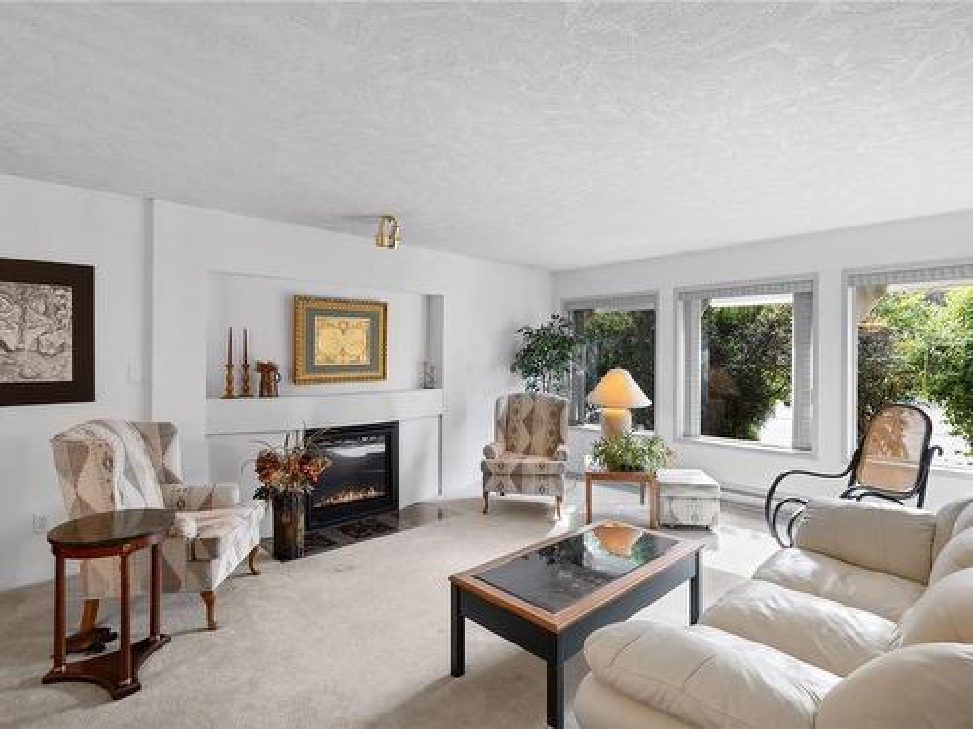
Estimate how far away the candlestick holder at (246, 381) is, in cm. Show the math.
Endpoints: (245, 361), (245, 396)
Physical size ≈ 26.5 cm
Size in pixels = 396 - 361 = 35 px
Focal length ≈ 520 px
Distance from the camera = focal length × physical size / size in pixels = 520 × 26.5 / 35 = 393.7 cm
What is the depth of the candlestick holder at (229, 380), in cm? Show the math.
Endpoints: (229, 362), (228, 397)
Physical size ≈ 26.0 cm
Size in pixels = √((229 - 228)² + (397 - 362)²) = 35 px
Distance from the camera = focal length × physical size / size in pixels = 520 × 26.0 / 35 = 386.3 cm
